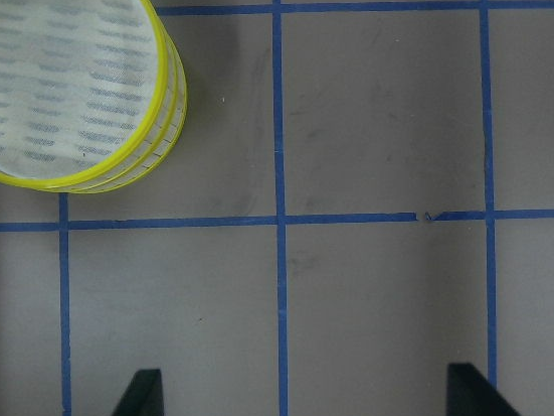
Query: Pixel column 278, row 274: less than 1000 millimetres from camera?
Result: yes
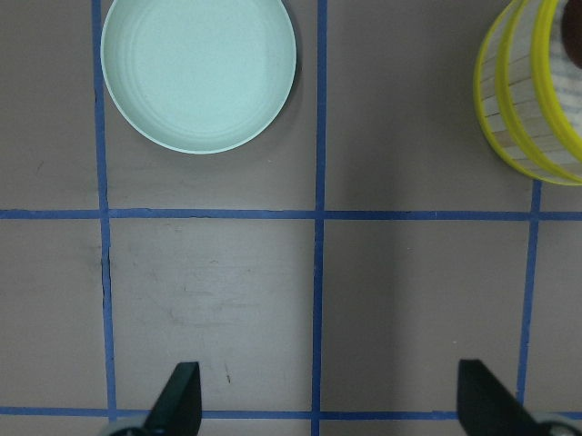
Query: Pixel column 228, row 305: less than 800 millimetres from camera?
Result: yes
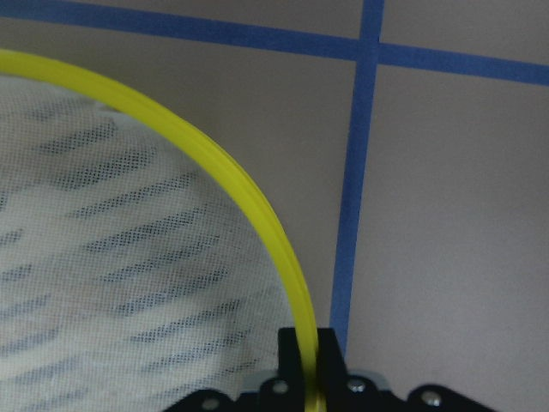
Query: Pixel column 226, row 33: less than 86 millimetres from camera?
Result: no
